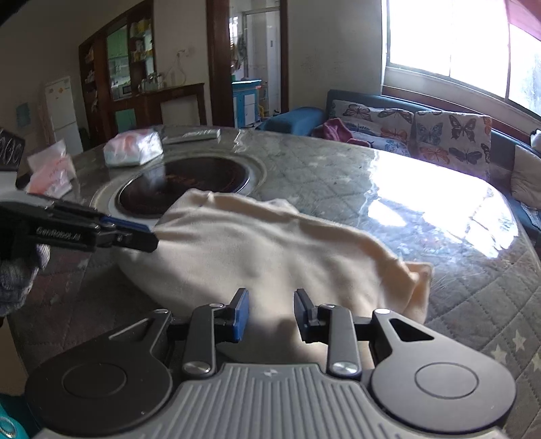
Quick one: depth of the spot at pixel (160, 198)? Measure in m. No need to be exact. Digits only. 0.36
Quick one: depth of the spot at pixel (302, 238)? Measure in m. No need to be exact. Digits only. 0.23
Quick one: depth of the spot at pixel (182, 179)? Measure in m. No need to be exact. Digits only. 0.41
Quick one: depth of the spot at pixel (394, 234)? Measure in m. No need to be exact. Digits only. 0.27
Quick one: depth of the spot at pixel (262, 315)? Measure in m. No need to be exact. Digits only. 0.16
Quick one: depth of the spot at pixel (363, 239)? Measure in m. No need to be exact. Digits only. 0.22
How far does the spot at pixel (375, 270) lie from the point of view of this shot? Measure in m. No need to be exact. Digits only. 0.19
